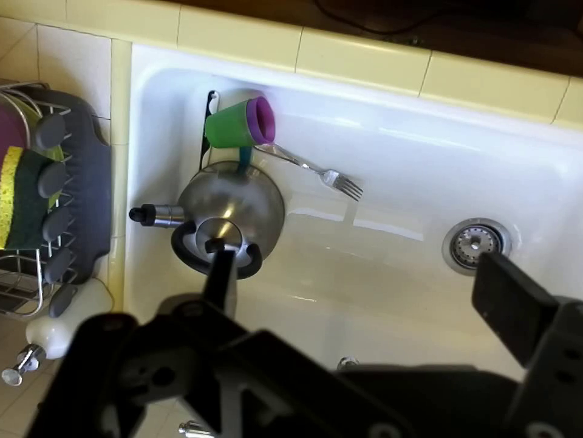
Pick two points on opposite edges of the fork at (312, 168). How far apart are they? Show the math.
Physical span ≈ 19.2 cm
Opposite edges: (265, 143), (362, 194)
Apparent span = √((362 − 265)² + (194 − 143)²) = 110 px
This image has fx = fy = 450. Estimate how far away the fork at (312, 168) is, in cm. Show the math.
Distance = focal length × physical span / apparent span = 450 × 19.2 / 110 = 78.5 cm
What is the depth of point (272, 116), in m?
0.755
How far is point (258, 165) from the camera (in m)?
0.800
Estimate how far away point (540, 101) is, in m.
0.522
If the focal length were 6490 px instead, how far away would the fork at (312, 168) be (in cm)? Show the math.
Distance = focal length × physical span / apparent span = 6490 × 19.2 / 110 = 1132.8 cm
